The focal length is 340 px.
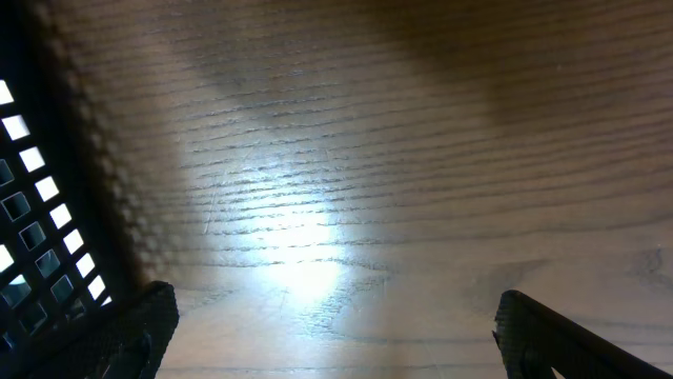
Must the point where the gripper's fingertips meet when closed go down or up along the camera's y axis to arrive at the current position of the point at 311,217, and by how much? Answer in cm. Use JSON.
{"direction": "up", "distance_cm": 2.1}

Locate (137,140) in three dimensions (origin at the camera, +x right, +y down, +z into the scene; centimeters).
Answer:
(-8.7, -2.1, 15.0)

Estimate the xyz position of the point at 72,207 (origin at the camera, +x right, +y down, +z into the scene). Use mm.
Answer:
(-111, 8, 144)

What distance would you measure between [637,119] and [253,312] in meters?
0.204

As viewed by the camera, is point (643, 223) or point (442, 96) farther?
point (643, 223)

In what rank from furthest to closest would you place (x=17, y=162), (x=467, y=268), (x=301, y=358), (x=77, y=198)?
(x=301, y=358), (x=467, y=268), (x=77, y=198), (x=17, y=162)

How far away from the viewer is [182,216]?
0.165 metres

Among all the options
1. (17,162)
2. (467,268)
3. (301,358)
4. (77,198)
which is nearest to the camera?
(17,162)

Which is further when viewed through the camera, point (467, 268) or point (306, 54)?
point (467, 268)

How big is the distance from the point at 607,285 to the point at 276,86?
7.70 inches

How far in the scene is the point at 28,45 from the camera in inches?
5.24

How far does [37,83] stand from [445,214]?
0.598 feet

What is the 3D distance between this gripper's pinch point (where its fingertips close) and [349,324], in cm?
10.7

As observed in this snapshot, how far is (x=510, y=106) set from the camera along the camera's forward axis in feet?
0.465

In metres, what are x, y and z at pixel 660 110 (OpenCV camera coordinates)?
(0.137, -0.033, 0.141)

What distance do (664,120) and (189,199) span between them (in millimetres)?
211

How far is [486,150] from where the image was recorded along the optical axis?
0.149 m

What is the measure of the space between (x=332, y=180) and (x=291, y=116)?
34mm

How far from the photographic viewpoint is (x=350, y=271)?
177mm

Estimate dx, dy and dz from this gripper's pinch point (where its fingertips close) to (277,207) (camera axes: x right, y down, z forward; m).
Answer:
(-0.027, -0.025, 0.068)

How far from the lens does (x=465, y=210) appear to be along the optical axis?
6.36 inches

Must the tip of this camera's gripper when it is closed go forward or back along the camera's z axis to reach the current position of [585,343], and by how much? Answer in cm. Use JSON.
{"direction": "back", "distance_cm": 3.1}

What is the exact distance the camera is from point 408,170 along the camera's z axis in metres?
0.154

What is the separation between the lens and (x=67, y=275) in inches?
5.37

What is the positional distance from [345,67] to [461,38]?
46mm

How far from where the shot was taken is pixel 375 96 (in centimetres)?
14.1

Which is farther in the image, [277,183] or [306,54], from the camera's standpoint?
[277,183]
